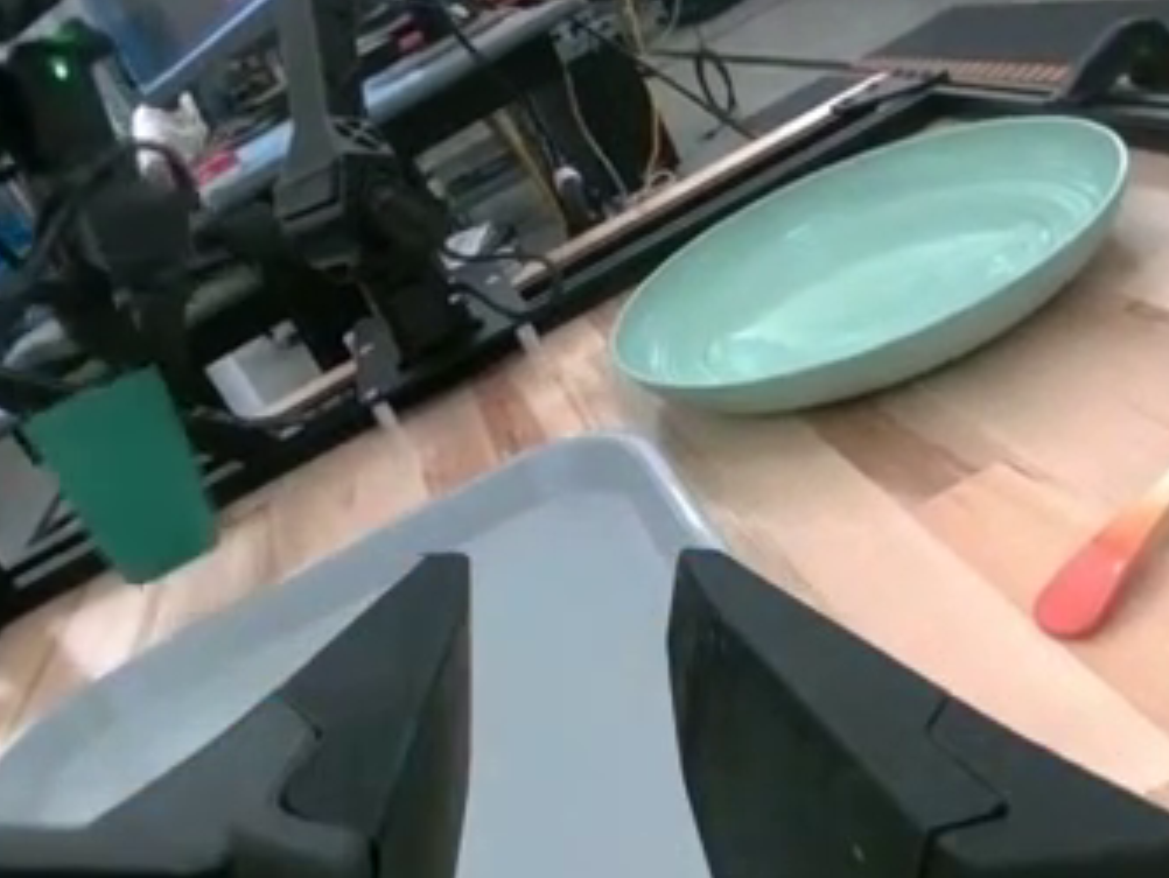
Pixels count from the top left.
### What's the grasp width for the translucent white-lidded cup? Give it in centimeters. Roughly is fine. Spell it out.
not in frame

### Find the cup and give the pixel.
(141, 477)

